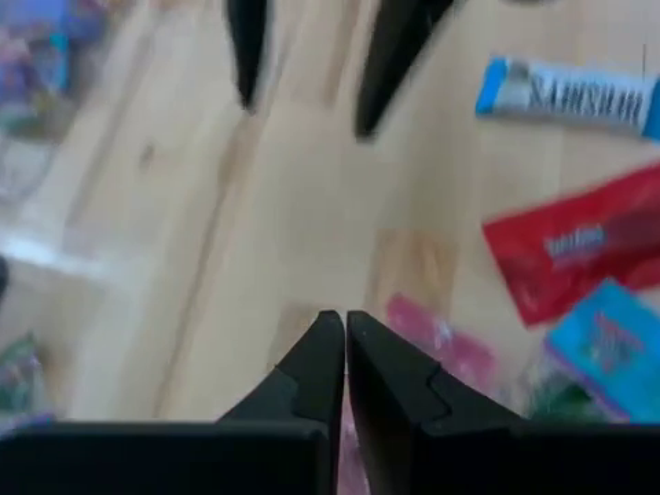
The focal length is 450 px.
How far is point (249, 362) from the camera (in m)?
0.238
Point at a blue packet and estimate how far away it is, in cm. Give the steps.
Location: (539, 90)
Edges: (575, 121), (583, 69)
Span in pixels = sqrt((583 - 575)^2 + (121 - 69)^2) = 53 px
True span: about 2.8 cm
Depth = focal length * true span / span in pixels = 450 * 2.8 / 53 = 23.8 cm
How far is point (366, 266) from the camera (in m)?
0.239
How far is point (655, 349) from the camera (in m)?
0.182
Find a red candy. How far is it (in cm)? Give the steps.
Location: (644, 233)
Edges: (604, 186), (641, 288)
Span in pixels = sqrt((641 - 604)^2 + (288 - 186)^2) = 109 px
True span: about 5.0 cm
Depth = focal length * true span / span in pixels = 450 * 5.0 / 109 = 20.6 cm
